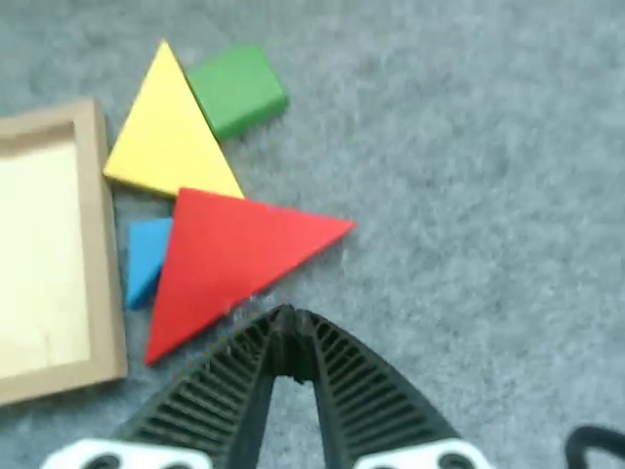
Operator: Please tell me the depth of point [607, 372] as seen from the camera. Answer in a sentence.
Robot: The distance between the lens and point [607, 372] is 156 mm.
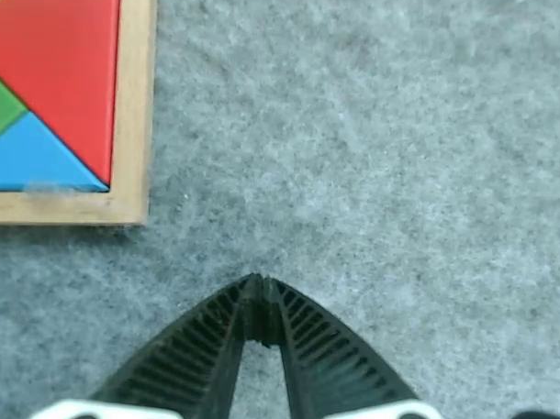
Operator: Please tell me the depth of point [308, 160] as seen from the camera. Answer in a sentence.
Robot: The distance between the lens and point [308, 160] is 140 mm.
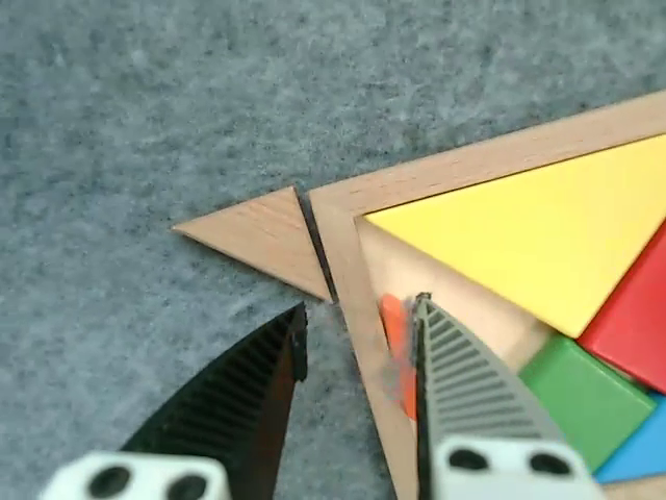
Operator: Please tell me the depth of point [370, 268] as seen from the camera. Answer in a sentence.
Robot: The distance between the lens and point [370, 268] is 136 mm.
